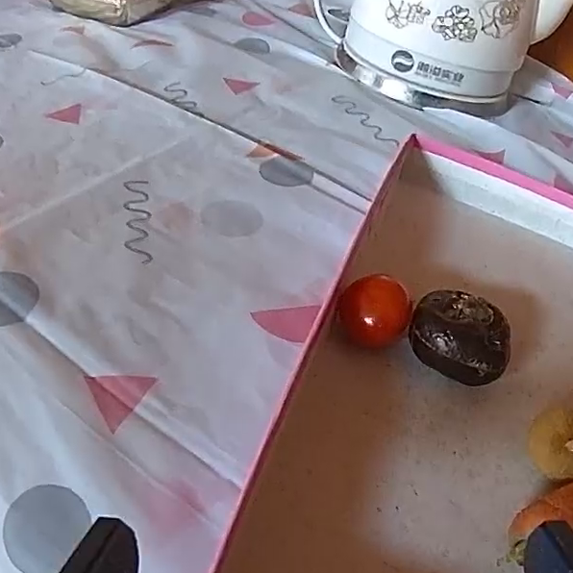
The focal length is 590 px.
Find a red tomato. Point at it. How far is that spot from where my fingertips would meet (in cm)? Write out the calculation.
Where the fingertips would meet: at (328, 518), depth ~ 13.1 cm
Red tomato: at (374, 304), depth ~ 22.1 cm
Forward = object depth - fingertip depth = 22.1 - 13.1 = 9.0 cm
Right of the fingertips ~ 1.7 cm
Down from the fingertips ~ -5.7 cm
Straight-line distance = sqrt(forward**2 + right**2 + down**2) = sqrt(9.0**2 + 1.7**2 + (-5.7)**2) = 10.8 cm
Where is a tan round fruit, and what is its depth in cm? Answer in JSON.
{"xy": [561, 442], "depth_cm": 20.1}
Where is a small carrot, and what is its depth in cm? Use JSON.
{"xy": [566, 503], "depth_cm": 18.4}
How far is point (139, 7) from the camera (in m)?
0.437
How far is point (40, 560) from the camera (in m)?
0.158
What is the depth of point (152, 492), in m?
0.178
